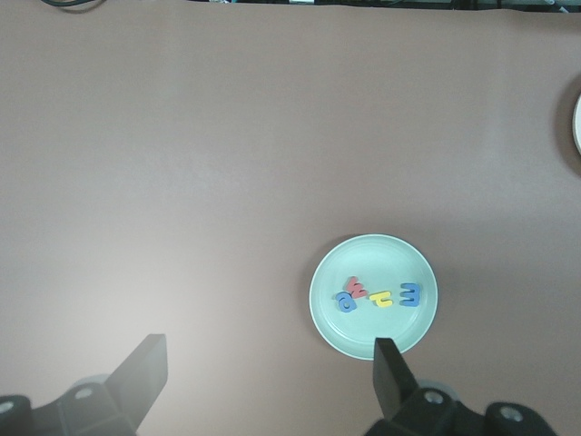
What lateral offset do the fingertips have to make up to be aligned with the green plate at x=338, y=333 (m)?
0.082 m to the right
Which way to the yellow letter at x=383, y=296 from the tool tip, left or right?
right
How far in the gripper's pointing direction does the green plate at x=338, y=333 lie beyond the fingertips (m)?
about 0.388 m
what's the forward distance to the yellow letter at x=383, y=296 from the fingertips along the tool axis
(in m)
about 0.391 m
